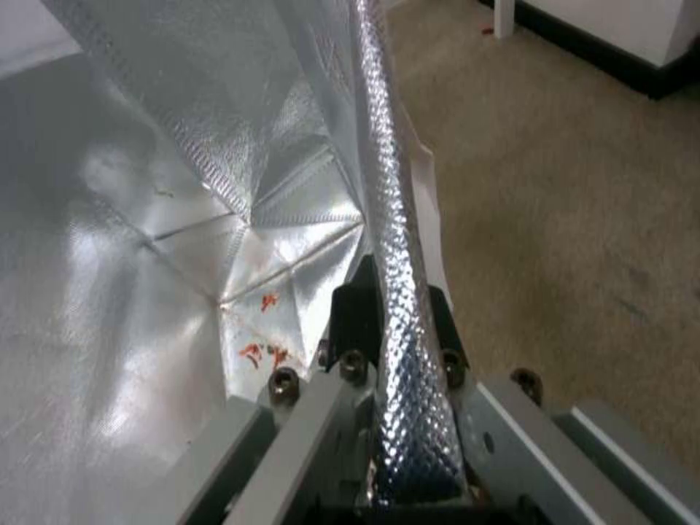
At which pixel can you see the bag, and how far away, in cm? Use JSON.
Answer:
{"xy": [146, 218], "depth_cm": 27.2}

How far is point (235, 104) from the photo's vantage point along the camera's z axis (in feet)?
0.791

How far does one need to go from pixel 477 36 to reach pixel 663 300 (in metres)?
0.787

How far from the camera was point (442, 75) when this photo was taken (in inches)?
39.48

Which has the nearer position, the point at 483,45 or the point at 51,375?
the point at 51,375

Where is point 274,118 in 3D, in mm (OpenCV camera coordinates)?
(-54, -77, 248)

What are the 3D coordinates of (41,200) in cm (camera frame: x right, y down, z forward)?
(-20.1, -3.1, 22.5)

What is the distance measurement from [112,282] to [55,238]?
0.041m

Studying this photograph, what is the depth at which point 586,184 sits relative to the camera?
2.230ft

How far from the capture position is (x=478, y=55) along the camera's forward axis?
3.332 feet

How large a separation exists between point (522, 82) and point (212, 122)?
0.885 meters

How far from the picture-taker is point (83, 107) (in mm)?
216

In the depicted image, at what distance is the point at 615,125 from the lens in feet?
2.437

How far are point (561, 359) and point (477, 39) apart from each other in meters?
0.825

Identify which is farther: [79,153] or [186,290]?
[186,290]

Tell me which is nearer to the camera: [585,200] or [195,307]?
[195,307]

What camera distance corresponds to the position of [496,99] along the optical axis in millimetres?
888

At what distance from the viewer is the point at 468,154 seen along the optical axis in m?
0.802
